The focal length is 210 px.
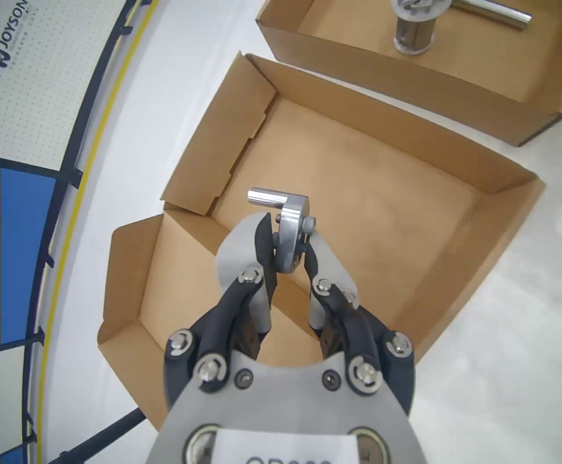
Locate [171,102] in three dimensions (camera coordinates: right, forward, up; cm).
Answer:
(-20.3, 39.1, 25.2)

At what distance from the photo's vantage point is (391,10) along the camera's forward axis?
0.238 metres

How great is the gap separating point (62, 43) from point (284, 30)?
82.5 centimetres

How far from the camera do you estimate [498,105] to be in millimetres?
160

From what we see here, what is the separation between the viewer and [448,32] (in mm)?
217

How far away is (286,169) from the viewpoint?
0.278m

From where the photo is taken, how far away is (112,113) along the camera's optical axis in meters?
0.534

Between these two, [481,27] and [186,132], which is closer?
[481,27]

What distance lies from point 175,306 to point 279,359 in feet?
0.505

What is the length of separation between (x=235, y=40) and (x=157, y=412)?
550mm

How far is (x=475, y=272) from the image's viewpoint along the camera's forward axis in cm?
15.0

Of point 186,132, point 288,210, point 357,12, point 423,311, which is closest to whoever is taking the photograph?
point 288,210

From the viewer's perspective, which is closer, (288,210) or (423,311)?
(288,210)

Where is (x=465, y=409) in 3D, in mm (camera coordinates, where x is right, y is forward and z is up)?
(202, 200, -188)

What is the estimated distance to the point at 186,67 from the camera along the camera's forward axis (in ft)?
1.222

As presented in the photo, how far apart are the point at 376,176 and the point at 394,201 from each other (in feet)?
0.117

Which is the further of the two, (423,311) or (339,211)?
(339,211)

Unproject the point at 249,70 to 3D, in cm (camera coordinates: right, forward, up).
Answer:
(-3.4, 25.1, 20.1)

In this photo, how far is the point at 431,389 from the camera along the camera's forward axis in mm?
213

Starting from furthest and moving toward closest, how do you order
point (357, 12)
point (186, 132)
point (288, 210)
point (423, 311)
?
point (186, 132)
point (357, 12)
point (423, 311)
point (288, 210)

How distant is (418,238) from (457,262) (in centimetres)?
4.7

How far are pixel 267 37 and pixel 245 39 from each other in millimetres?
96

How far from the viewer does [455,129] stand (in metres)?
0.212
